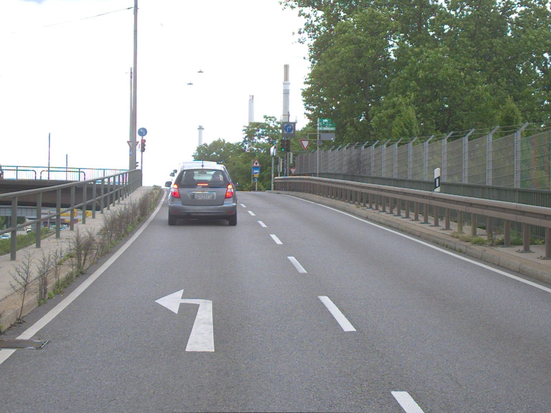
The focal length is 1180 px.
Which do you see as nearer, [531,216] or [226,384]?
[226,384]

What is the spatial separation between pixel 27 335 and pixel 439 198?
18.4 metres

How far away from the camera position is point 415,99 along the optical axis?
182ft

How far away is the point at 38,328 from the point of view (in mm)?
11588

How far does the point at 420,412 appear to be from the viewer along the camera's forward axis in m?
7.88

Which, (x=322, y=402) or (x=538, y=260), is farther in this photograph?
(x=538, y=260)

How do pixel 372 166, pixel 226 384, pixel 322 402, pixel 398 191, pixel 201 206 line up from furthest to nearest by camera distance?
pixel 372 166 > pixel 398 191 > pixel 201 206 > pixel 226 384 > pixel 322 402

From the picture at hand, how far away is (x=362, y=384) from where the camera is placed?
8893 mm

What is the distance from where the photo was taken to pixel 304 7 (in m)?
67.3

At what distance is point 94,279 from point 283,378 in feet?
26.0

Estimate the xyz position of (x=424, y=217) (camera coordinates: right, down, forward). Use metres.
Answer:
(3.83, 0.29, 30.37)

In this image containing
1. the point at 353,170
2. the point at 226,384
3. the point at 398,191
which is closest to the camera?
the point at 226,384

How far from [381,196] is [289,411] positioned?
101 feet

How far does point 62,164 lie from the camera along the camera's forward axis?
260 ft

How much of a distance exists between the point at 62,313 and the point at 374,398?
536cm

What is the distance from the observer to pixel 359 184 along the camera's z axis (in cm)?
4314

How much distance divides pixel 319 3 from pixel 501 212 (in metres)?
47.7

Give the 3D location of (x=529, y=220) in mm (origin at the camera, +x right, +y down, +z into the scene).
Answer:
(4250, 237, 19856)

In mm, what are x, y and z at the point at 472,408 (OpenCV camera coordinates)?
(1333, 1355, 8001)

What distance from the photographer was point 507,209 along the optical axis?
839 inches

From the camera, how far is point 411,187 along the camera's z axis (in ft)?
120

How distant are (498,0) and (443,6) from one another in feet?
12.6

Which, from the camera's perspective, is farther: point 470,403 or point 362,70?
point 362,70
